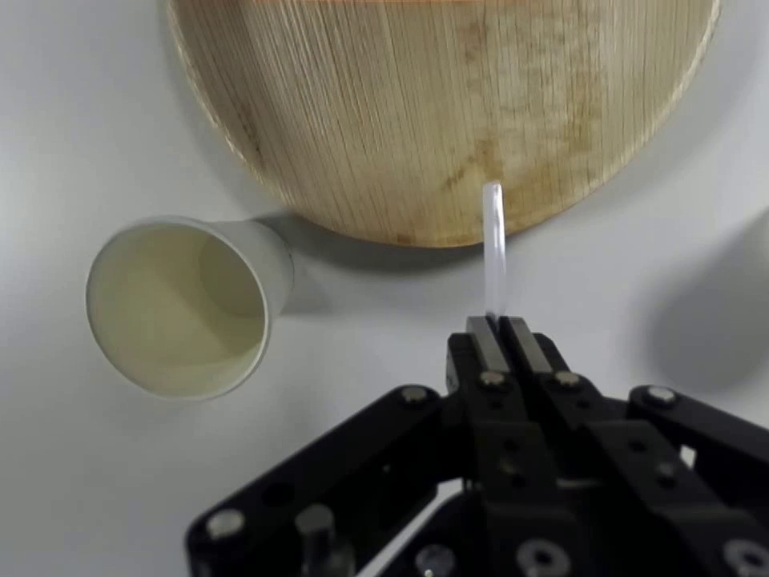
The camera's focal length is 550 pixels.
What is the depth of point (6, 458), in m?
0.349
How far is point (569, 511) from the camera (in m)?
0.080
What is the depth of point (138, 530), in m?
0.353
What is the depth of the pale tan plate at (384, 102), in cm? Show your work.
True size: about 20.7 cm
Opposite edges: (215, 123), (660, 123)
Size in the image = 660 - 215 = 445 px
Depth = focal length * true size / size in the image = 550 * 20.7 / 445 = 25.6 cm
